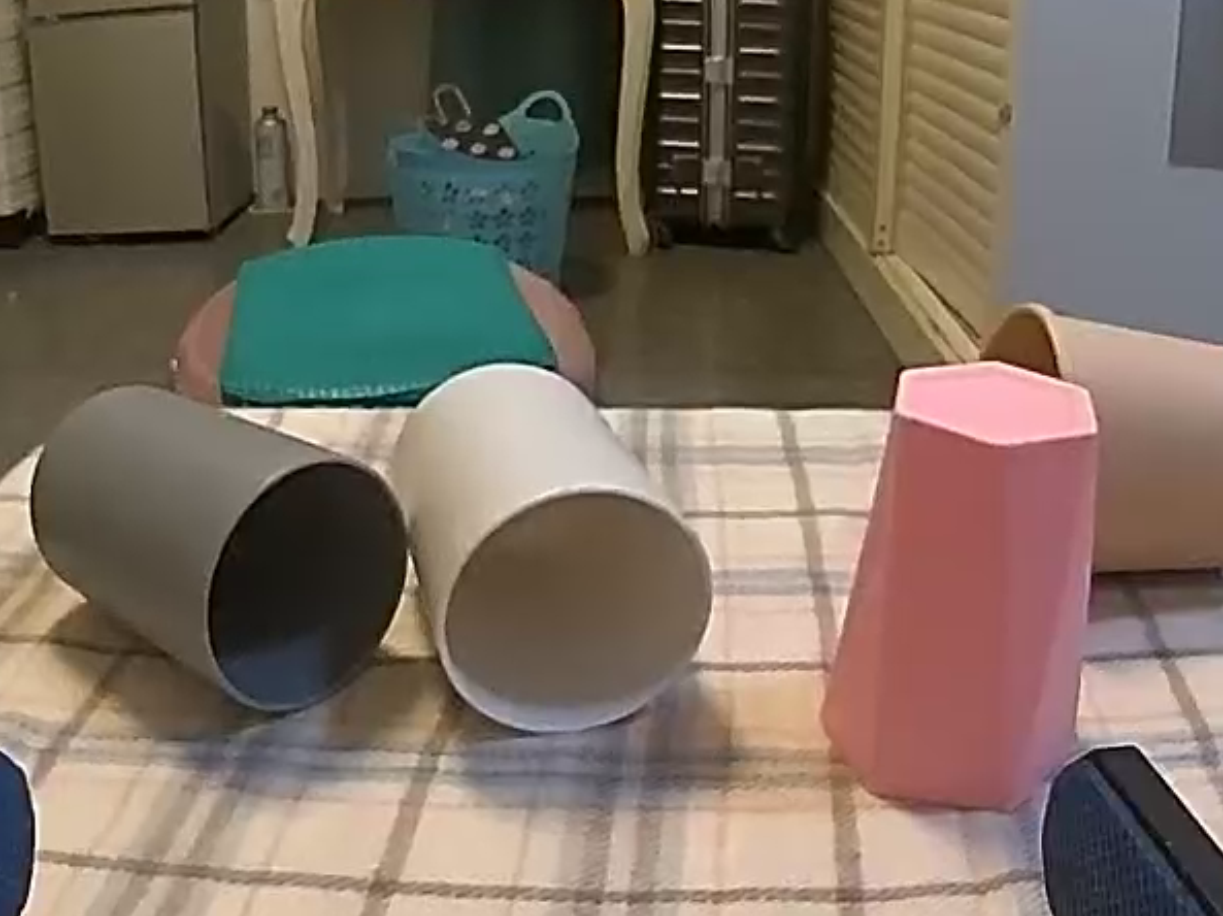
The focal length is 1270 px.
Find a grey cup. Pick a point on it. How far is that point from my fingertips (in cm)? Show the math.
Where the fingertips would meet: pixel (529, 730), depth ≈ 13.1 cm
Grey cup: pixel (298, 609), depth ≈ 36.5 cm
Ahead = object depth - fingertip depth = 36.5 - 13.1 = 23.4 cm
Right of the fingertips ≈ -6.8 cm
Down from the fingertips ≈ 2.7 cm
Distance = √(ahead² + right² + down²) = √(23.4² + (-6.8)² + 2.7²) = 24.5 cm
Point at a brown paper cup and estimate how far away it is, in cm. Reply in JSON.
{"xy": [1193, 423], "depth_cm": 34.7}
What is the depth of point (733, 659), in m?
0.35
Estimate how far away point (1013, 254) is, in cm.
142.6
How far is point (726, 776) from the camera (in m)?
0.31
